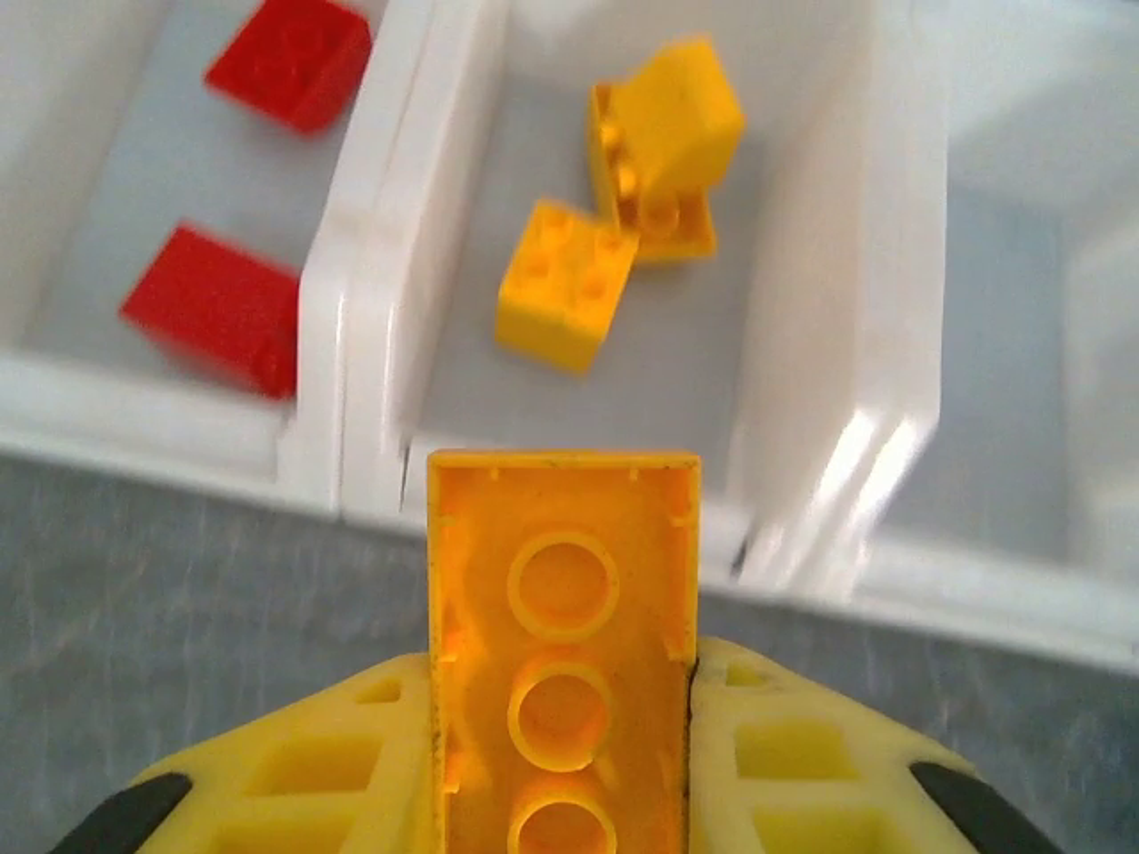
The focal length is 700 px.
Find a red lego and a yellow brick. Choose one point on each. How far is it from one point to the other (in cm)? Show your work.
Red lego: pixel (216, 303), depth ≈ 18.8 cm
Yellow brick: pixel (563, 283), depth ≈ 19.4 cm
Gap across the image ≈ 9.4 cm
Depth gap = 19.4 - 18.8 = 0.6 cm
Distance = sqrt(gap across the image^2 + depth gap^2) = sqrt(9.4^2 + 0.6^2) = 9.4 cm
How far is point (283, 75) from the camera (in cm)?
22.0
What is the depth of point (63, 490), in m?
0.203
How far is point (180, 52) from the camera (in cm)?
24.1
